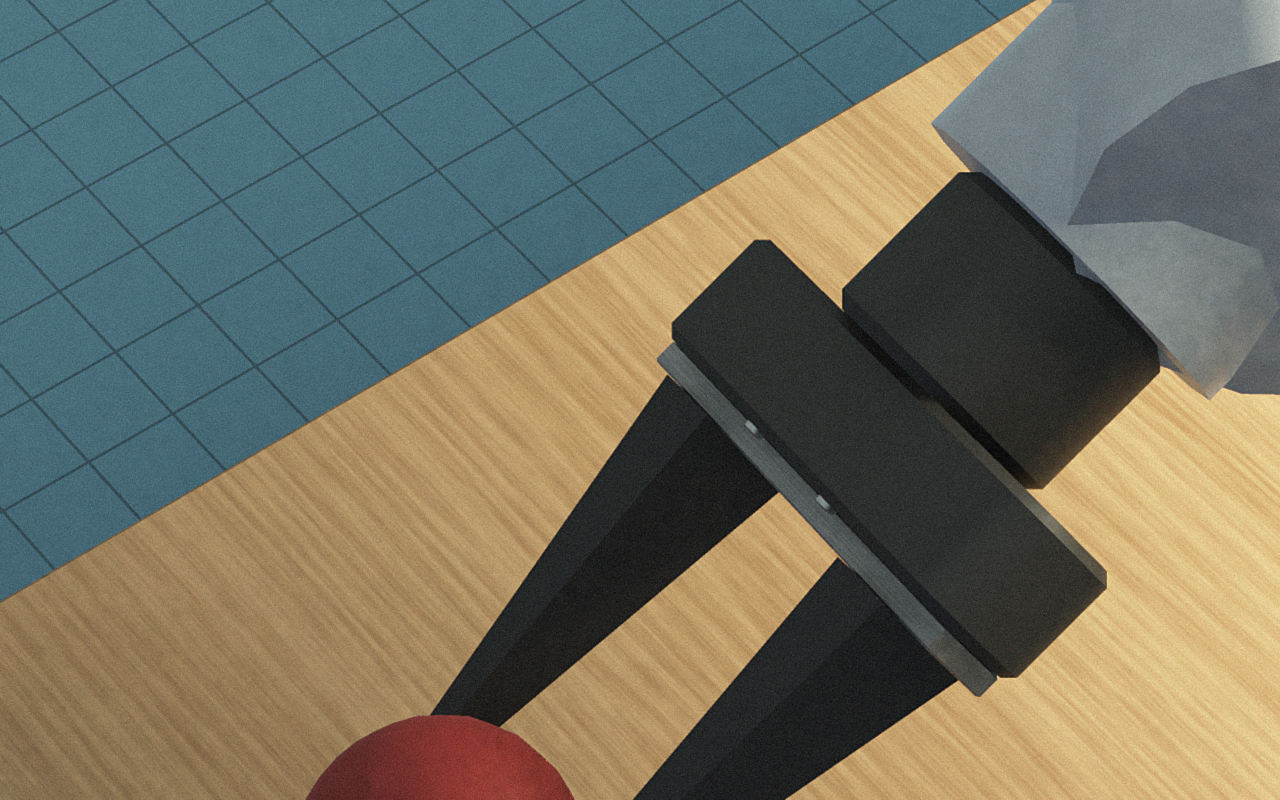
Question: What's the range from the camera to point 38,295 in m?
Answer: 2.07 m, roughly.

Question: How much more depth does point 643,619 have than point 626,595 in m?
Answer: It's 0.16 m deeper.

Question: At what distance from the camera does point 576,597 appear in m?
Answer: Point 576,597 sits about 1.04 m away.

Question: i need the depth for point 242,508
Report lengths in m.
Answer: The depth is 1.23 m.

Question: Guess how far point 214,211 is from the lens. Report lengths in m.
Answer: Close to 2.10 m.

